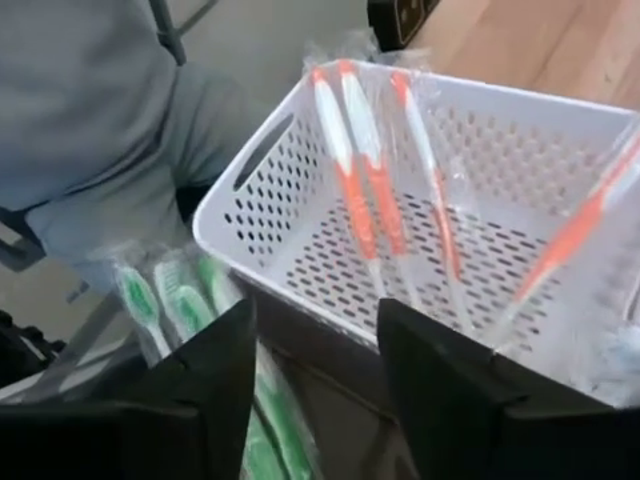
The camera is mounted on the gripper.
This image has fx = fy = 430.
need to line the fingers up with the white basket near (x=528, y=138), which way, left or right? right
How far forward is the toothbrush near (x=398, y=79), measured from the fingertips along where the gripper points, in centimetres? 16.1 cm
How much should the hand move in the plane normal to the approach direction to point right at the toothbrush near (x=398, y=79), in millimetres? 59 mm to the right / 57 mm up
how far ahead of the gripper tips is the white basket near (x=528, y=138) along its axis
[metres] 0.132 m
